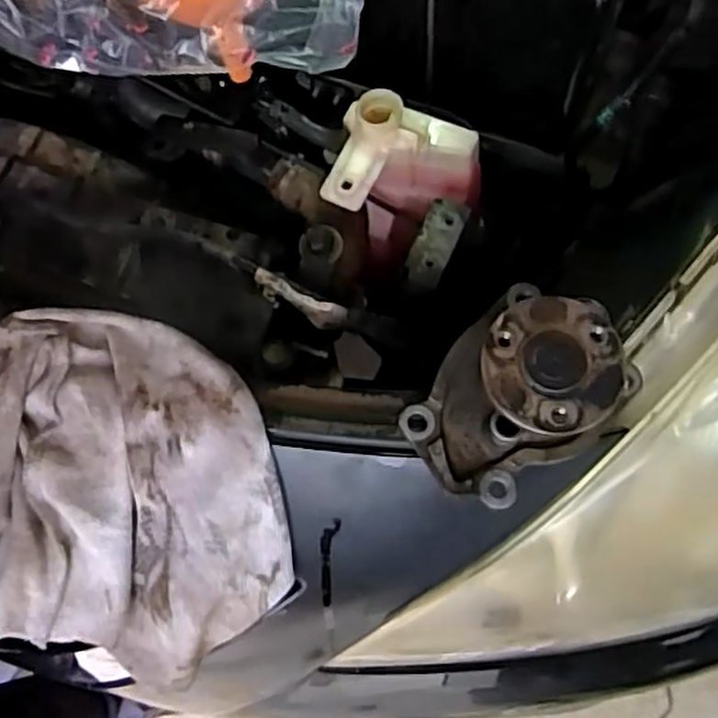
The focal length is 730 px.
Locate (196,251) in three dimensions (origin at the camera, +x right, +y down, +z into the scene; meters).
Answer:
(-0.103, -0.068, 0.458)

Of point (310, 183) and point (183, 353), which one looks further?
point (310, 183)

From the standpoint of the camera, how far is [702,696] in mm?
1109

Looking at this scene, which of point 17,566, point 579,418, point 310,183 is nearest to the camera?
point 579,418

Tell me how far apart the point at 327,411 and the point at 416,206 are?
0.740 ft

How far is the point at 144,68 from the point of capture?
14.22 inches

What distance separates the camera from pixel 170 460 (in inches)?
13.96

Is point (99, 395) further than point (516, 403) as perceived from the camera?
Yes

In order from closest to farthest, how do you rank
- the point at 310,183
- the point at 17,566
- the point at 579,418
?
the point at 579,418
the point at 17,566
the point at 310,183

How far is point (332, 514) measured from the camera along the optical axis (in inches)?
14.29

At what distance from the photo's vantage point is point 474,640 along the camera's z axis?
481 millimetres

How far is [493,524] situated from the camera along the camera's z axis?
366 mm

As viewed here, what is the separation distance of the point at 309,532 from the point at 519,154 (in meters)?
0.398

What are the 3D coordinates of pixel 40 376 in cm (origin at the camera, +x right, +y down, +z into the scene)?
(-15.9, 0.9, 36.3)

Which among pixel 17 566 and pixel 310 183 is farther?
pixel 310 183

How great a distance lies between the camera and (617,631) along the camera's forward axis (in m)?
0.462

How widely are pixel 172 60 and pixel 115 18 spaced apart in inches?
1.27

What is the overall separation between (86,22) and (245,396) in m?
0.200

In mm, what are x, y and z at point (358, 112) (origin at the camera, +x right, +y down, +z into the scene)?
(0, -167, 493)

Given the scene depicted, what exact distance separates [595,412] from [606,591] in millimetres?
223

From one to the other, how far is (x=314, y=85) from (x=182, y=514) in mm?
429

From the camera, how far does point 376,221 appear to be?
539 mm

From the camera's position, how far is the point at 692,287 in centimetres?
35.6
